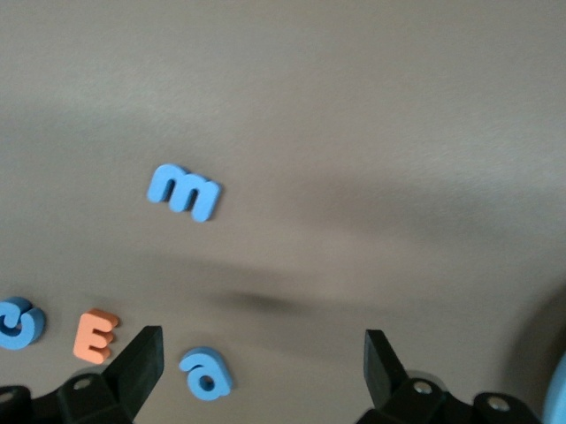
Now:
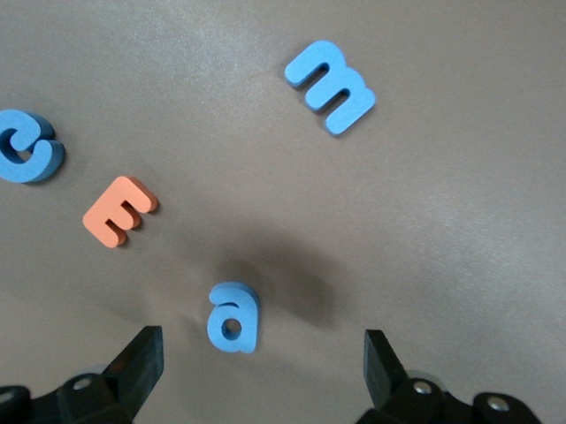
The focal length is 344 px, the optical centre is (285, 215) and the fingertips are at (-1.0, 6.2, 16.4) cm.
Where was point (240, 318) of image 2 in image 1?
[208, 373]
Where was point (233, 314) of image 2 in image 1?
[203, 372]
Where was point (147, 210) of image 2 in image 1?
[111, 328]
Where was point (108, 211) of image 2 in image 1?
[86, 340]
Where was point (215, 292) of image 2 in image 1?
[183, 363]
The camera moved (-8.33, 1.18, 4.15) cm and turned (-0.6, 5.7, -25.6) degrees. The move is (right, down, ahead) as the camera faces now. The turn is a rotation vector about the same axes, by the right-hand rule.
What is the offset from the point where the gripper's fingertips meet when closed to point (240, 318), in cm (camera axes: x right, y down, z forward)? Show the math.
Same point in image 1: (208, 373)
Lens distortion: small
With the camera's turn undone = (208, 373) rotated by (0.6, -5.7, 25.6) degrees = (110, 317)
Shift in x = 110 - 240 = -130 px
Pixels from centre = 110 - 285 = -175 px
Depth = (focal length * move right - pixels from centre * move ahead) / shift = (344 * (-8.33) - (-175) * 4.15) / (-130) = (-2865.52 - (-726.25)) / (-130) = -2139.27 / (-130) = 16.5 cm
Right of the camera = (x - centre x) * depth / focal length = (240 - 285) * 16.5 / 344 = -2.2 cm
Down from the camera = (y - centre y) * depth / focal length = (318 - 215) * 16.5 / 344 = 4.9 cm
From the fingertips = (right, down, depth) - fingertips = (-2.2, 4.9, 16.5) - (-1.0, 6.2, 16.4) = (-1.2, -1.3, 0.1) cm
Between the fingers? maybe
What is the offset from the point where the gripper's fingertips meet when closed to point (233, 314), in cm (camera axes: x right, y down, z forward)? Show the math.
Same point in image 1: (203, 372)
Lens distortion: small
With the camera's turn undone = (203, 372) rotated by (0.6, -5.7, 25.6) degrees = (105, 314)
Shift in x = 105 - 233 = -128 px
Pixels from centre = 105 - 285 = -180 px
Depth = (focal length * move right - pixels from centre * move ahead) / shift = (344 * (-8.33) - (-180) * 4.15) / (-128) = (-2865.52 - (-747)) / (-128) = -2118.52 / (-128) = 16.6 cm
Right of the camera = (x - centre x) * depth / focal length = (233 - 285) * 16.6 / 344 = -2.5 cm
Down from the camera = (y - centre y) * depth / focal length = (314 - 215) * 16.6 / 344 = 4.8 cm
From the fingertips = (right, down, depth) - fingertips = (-2.5, 4.8, 16.6) - (-1.0, 6.2, 16.4) = (-1.5, -1.4, 0.2) cm
Between the fingers? maybe
